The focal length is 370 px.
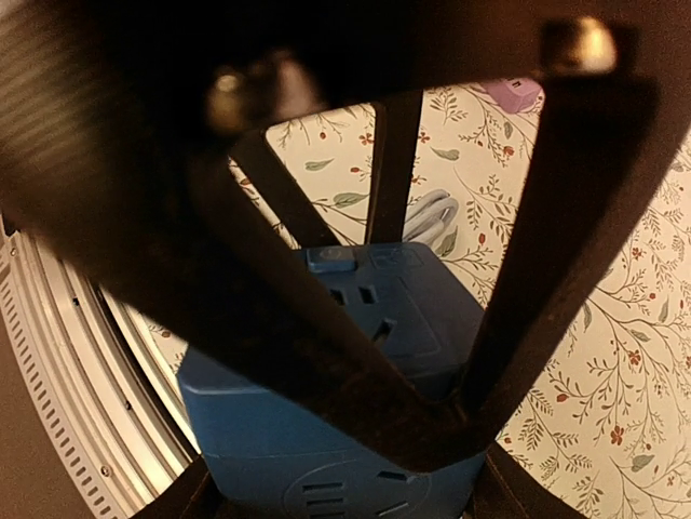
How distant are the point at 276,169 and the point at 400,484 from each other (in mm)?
86

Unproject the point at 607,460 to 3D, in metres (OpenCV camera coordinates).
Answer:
(0.238, 0.185, 0.243)

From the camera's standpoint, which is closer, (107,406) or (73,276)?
(107,406)

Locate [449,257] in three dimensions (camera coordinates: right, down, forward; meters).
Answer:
(0.086, 0.000, 0.303)

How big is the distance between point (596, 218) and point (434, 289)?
49 mm

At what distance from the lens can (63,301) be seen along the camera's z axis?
0.982ft

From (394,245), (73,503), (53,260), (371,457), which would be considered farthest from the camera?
(53,260)

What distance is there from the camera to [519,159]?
12.97 inches

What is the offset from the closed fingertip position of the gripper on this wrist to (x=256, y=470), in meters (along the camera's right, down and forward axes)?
(-0.018, -0.013, -0.034)

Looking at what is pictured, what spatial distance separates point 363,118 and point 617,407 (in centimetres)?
37.0

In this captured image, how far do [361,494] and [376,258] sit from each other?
57 millimetres

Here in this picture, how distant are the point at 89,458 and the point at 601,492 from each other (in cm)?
47.9

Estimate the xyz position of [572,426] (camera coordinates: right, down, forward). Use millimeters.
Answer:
(196, 147, 256)

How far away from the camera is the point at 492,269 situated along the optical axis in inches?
11.75

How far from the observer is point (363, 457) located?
0.061 metres

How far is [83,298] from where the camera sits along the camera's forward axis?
30.1cm

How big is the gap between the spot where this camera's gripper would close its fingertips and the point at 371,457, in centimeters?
3.6

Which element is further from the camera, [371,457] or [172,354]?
[172,354]

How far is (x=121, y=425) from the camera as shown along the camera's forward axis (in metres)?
0.265

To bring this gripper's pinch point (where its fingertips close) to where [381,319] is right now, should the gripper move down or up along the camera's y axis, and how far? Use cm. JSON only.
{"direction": "up", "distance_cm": 4.1}

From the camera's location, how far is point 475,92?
1.168 feet

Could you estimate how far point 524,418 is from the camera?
26.1 centimetres

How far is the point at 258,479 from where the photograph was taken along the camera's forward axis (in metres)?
0.060

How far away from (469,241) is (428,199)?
0.168 feet

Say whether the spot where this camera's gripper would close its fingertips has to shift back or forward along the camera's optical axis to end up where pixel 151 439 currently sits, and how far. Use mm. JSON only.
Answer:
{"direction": "forward", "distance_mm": 170}

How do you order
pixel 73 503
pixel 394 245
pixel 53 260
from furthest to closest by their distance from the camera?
pixel 53 260 > pixel 73 503 > pixel 394 245

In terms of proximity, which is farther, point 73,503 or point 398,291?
point 73,503
